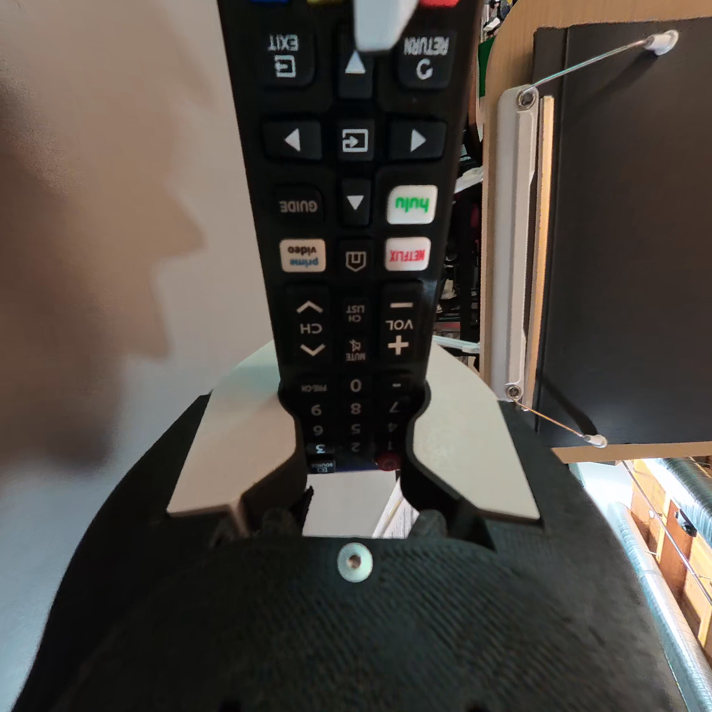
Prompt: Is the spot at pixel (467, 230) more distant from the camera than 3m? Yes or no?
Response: No

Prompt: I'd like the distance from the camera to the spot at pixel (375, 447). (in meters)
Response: 0.100m

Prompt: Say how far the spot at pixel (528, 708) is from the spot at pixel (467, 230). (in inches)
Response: 74.9in

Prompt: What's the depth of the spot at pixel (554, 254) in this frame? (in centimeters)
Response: 21.1cm

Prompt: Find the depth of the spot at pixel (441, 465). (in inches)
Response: 2.8in

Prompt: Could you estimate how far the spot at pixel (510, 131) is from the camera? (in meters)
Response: 0.189m

